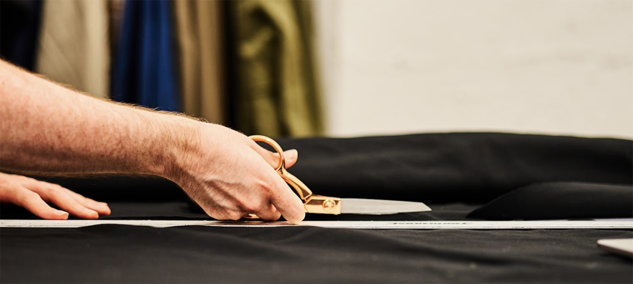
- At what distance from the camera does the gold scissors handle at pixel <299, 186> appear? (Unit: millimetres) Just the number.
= 649
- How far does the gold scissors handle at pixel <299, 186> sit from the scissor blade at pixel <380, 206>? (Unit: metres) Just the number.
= 0.085
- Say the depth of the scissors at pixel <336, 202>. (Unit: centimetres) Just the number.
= 64.2
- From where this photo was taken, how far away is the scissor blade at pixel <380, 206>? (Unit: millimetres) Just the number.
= 676
